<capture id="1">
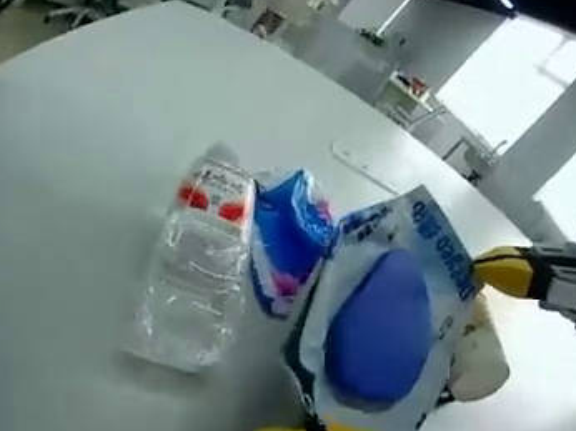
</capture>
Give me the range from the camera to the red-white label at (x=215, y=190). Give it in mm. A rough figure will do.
Looking through the camera, the red-white label at (x=215, y=190) is about 204 mm away.
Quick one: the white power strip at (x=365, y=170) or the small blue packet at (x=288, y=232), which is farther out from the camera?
Looking at the small blue packet at (x=288, y=232) and the white power strip at (x=365, y=170), the one further back is the white power strip.
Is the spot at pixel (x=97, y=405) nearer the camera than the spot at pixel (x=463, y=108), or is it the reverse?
Between the spot at pixel (x=463, y=108) and the spot at pixel (x=97, y=405), the nearer to the camera turns out to be the spot at pixel (x=97, y=405).
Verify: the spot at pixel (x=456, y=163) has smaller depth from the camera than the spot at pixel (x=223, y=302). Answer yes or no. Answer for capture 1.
no
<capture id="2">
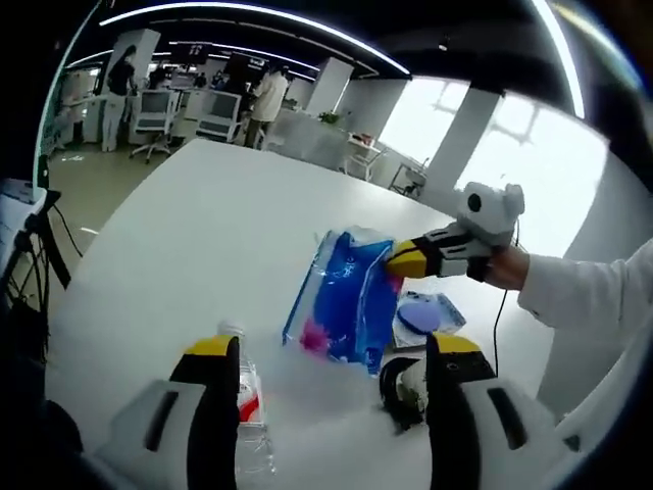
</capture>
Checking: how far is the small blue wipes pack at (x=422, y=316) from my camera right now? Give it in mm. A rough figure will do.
The range from the camera to the small blue wipes pack at (x=422, y=316) is 371 mm.
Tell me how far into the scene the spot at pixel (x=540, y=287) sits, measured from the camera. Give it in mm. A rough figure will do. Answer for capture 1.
The camera is separated from the spot at pixel (x=540, y=287) by 219 mm.
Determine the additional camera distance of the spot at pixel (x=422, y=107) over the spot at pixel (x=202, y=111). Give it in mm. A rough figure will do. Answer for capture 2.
Along the optical axis, the spot at pixel (x=422, y=107) is offset behind the spot at pixel (x=202, y=111) by 1462 mm.
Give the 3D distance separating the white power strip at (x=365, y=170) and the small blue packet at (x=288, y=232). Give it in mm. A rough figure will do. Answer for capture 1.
Straight-line distance, the white power strip at (x=365, y=170) to the small blue packet at (x=288, y=232): 307 mm.
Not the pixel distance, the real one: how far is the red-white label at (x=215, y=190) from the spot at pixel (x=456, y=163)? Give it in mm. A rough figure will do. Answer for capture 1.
The real-world distance between the red-white label at (x=215, y=190) and the spot at pixel (x=456, y=163) is approximately 3576 mm.
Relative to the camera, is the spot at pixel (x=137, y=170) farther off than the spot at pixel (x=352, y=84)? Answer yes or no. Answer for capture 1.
no
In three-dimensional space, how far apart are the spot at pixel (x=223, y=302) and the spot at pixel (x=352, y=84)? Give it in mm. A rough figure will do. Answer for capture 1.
The Euclidean distance from the spot at pixel (x=223, y=302) to the spot at pixel (x=352, y=84) measures 1662 mm.
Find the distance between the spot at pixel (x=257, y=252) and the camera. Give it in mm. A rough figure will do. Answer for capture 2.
In camera coordinates, the spot at pixel (x=257, y=252) has a depth of 356 mm.
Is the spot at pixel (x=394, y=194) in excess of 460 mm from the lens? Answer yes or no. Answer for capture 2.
yes
